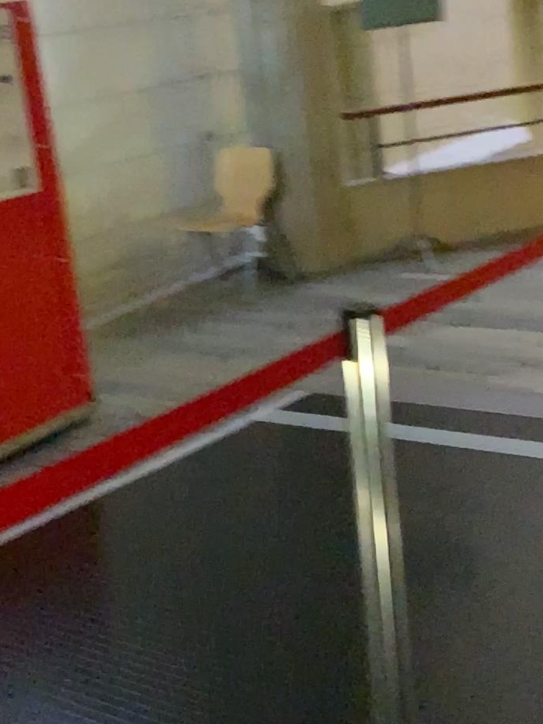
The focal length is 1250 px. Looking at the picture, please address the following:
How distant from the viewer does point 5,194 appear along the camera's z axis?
484 centimetres

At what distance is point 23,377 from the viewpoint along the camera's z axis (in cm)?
493

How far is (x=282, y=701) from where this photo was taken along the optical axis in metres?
2.90

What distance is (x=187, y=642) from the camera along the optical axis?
319 cm

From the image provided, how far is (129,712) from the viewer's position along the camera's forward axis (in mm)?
2891

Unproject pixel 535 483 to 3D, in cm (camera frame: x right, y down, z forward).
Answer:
(85, 39, 413)

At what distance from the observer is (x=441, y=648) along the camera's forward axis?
3073 millimetres

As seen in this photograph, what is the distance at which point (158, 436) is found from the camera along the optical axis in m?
1.71

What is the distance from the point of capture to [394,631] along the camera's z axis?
2533 mm

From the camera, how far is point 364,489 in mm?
2147
